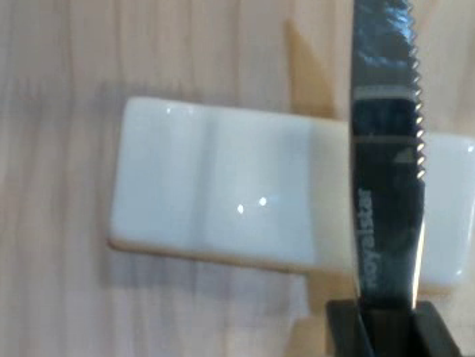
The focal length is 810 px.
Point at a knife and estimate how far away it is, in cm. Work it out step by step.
Pixel: (386, 144)
Endpoints: (351, 97), (418, 95)
Apparent size = sqrt((418 - 351)**2 + (97 - 95)**2) = 67 px
Real size ~ 1.3 cm
Distance = focal length * real size / apparent size = 810 * 1.3 / 67 = 15.7 cm
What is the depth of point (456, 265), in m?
0.23
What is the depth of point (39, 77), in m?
0.26
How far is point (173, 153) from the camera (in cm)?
23.7
